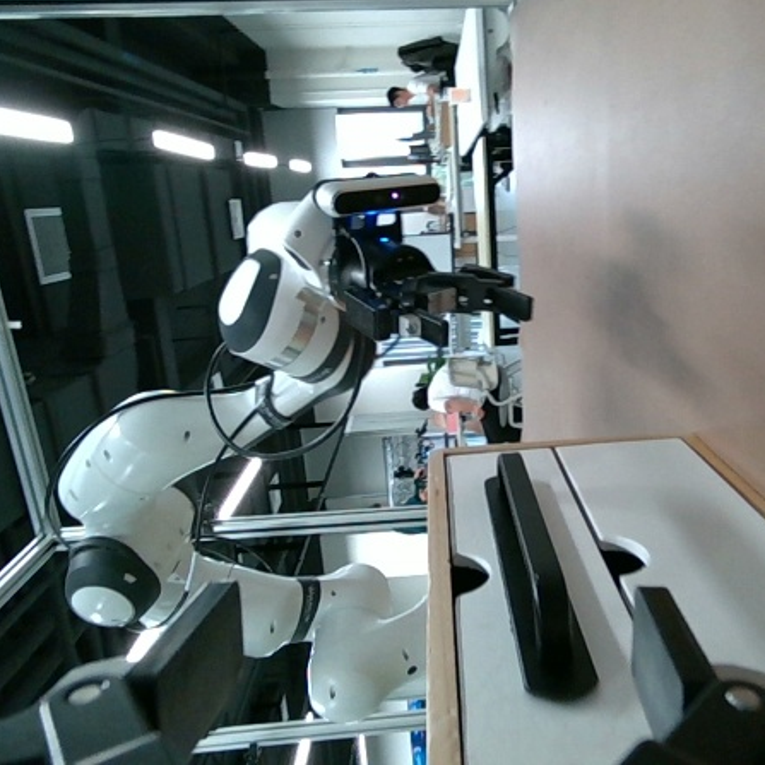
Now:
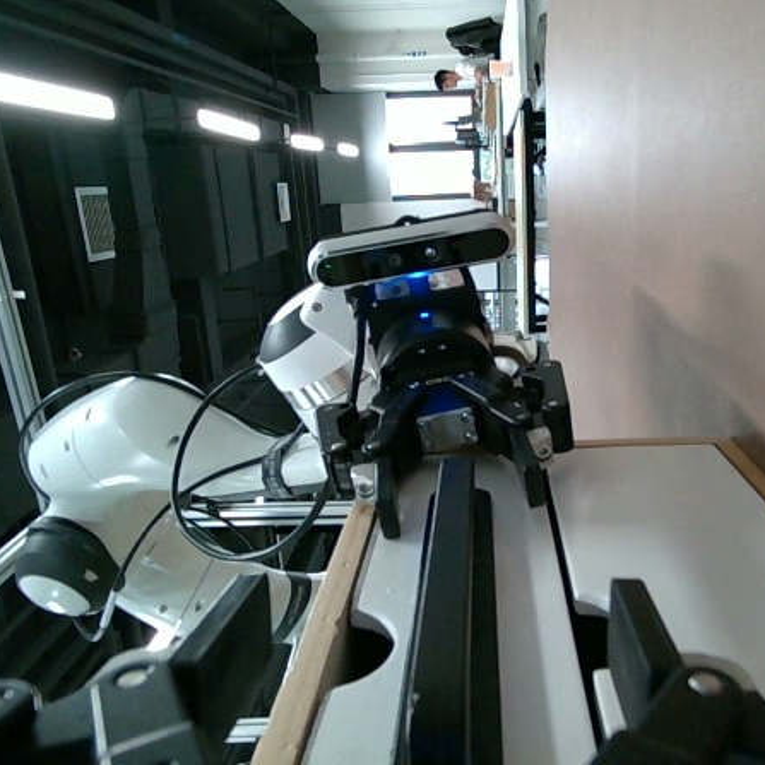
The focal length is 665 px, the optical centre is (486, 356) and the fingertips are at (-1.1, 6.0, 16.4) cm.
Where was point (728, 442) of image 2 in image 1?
[692, 436]
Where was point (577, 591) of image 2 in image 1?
[600, 535]
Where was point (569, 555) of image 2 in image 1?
[589, 511]
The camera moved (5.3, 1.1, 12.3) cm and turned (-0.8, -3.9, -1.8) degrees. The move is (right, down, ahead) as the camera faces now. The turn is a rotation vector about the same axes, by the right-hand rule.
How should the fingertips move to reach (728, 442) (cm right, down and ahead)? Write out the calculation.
Match in image 1: (692, 436)
Lens distortion: small, but the point shifts too little to triangulate reliably
Depth by eye: about 37.6 cm
Right of the camera = (x - centre x) * depth / focal length = (728 - 486) * 37.6 / 665 = 13.7 cm
Down from the camera = (y - centre y) * depth / focal length = (442 - 356) * 37.6 / 665 = 4.9 cm
From the fingertips = (right, down, depth) - fingertips = (13.7, 4.9, 37.6) - (-1.1, 6.0, 16.4) = (14.8, -1.1, 21.2) cm
Would the fingertips close on that exact spot? no
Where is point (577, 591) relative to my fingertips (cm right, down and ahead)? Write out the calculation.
Match in image 1: (600, 535)
Lens distortion: small
Without the rotation = (600, 535) rotated by (0.8, 3.9, 1.8) degrees = (641, 532)
Parallax in x = 641 - 577 = 64 px
Pixels from centre = 641 - 486 = 155 px
Depth = (focal length * move right - pixels from centre * move ahead) / parallax = (665 * 5.3 - 155 * 12.3) / 64 = (3524.5 - 1906.5) / 64 = 1618 / 64 = 25.3 cm
Right of the camera = (x - centre x) * depth / focal length = (577 - 486) * 25.3 / 665 = 3.5 cm
Down from the camera = (y - centre y) * depth / focal length = (591 - 356) * 25.3 / 665 = 8.9 cm
From the fingertips = (right, down, depth) - fingertips = (3.5, 8.9, 25.3) - (-1.1, 6.0, 16.4) = (4.6, 2.9, 8.9) cm
Would the fingertips close on that exact spot? no
